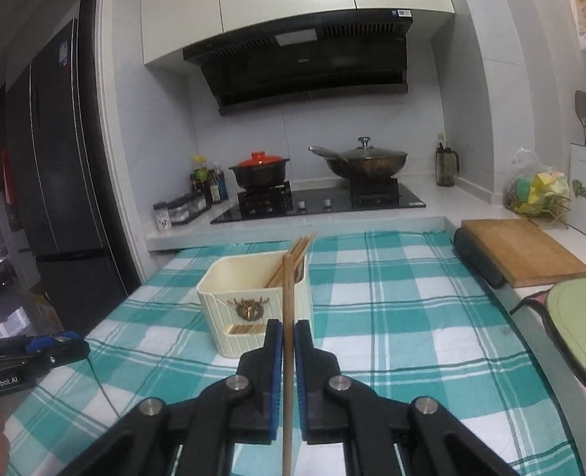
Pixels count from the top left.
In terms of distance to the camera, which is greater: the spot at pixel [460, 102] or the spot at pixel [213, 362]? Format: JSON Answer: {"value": "spot at pixel [460, 102]"}
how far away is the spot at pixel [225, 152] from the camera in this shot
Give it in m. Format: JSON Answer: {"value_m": 1.361}
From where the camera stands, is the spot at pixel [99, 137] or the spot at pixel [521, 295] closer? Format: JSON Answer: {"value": "spot at pixel [521, 295]"}
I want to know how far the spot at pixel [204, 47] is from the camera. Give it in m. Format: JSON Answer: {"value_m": 0.855}
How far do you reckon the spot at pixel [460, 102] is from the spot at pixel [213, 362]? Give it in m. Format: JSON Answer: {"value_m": 1.190}
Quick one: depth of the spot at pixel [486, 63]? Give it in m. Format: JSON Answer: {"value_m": 0.605}
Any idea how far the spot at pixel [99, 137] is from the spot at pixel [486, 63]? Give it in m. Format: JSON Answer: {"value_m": 1.311}
